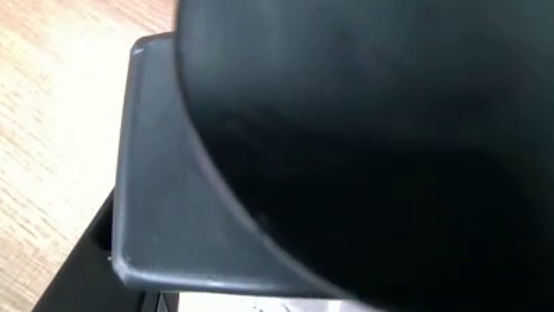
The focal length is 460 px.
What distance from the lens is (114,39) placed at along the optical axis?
325 mm

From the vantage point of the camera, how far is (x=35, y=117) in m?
0.301

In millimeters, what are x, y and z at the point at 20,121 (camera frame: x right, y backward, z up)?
(-169, -298, 23)

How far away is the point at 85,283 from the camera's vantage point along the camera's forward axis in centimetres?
7.9

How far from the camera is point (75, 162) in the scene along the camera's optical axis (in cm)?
29.8

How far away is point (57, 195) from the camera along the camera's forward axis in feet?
0.955

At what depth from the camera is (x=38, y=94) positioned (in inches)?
12.00

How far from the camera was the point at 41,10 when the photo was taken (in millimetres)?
320

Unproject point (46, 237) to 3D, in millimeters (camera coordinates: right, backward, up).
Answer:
(-142, -284, -50)

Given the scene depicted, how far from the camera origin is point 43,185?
29.1 centimetres

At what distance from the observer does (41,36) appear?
0.315 m
